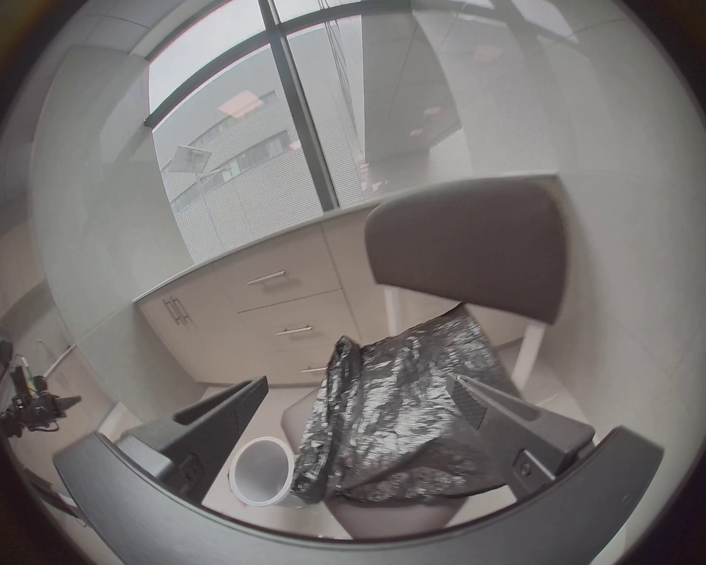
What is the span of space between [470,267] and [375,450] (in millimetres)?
301

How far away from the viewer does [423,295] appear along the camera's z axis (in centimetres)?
60.4

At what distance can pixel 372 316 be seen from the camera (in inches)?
25.59

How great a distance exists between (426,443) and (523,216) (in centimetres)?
31.9

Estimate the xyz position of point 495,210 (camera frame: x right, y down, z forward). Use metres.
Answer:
(0.188, -0.095, 0.207)

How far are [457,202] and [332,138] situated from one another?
2.814 feet

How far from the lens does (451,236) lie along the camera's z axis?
0.274 meters

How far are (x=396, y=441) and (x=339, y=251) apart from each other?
0.475 metres

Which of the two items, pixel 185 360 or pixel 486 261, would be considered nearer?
pixel 486 261

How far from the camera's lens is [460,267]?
0.282 meters

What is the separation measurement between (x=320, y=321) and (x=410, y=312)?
12.52 inches

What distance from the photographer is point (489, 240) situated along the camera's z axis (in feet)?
0.745

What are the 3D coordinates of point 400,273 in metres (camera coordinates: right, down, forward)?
(0.102, -0.019, 0.398)

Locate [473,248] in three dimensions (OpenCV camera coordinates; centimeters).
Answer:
(17.8, -5.0, 25.0)

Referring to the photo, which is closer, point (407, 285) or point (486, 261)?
point (486, 261)

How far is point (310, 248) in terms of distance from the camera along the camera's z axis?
0.558m

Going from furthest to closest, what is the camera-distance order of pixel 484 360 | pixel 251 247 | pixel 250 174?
1. pixel 250 174
2. pixel 251 247
3. pixel 484 360

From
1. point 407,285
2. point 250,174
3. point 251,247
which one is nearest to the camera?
point 407,285

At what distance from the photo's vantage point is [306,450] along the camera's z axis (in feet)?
0.861

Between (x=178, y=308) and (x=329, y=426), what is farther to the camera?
(x=178, y=308)

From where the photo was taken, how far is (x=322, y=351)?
29.19 inches

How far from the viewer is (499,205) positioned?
0.659 feet

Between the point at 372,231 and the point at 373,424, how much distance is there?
14.64 inches
